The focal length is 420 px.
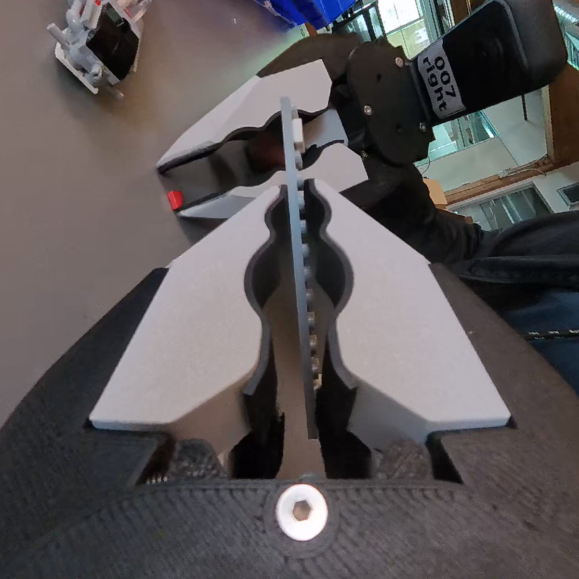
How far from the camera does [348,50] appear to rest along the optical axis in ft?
0.70

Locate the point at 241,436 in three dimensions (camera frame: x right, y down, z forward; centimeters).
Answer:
(-0.9, 2.5, 8.1)

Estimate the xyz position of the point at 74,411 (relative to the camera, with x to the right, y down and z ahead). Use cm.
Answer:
(-3.4, 1.8, 7.0)

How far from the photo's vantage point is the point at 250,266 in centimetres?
9.5

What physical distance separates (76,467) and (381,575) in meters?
0.04

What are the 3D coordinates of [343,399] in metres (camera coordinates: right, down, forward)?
(0.009, 0.018, 0.074)

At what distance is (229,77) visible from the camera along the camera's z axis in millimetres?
295

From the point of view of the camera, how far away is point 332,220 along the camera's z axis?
0.11m

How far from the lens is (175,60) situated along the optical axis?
8.85 inches

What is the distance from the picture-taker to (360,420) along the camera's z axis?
7.5 cm

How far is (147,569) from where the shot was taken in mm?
51

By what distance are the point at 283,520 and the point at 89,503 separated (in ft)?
0.09

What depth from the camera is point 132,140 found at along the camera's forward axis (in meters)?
0.17

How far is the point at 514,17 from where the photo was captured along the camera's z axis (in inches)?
6.19
